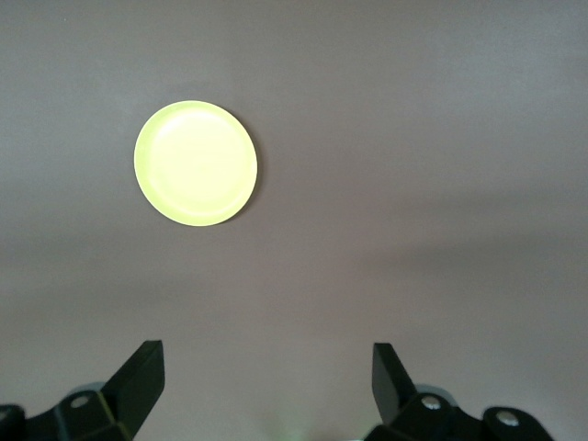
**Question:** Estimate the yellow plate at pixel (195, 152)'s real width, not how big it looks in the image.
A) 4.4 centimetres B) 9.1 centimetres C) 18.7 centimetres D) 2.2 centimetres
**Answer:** C

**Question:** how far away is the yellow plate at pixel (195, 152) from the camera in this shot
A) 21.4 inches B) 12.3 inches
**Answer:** A

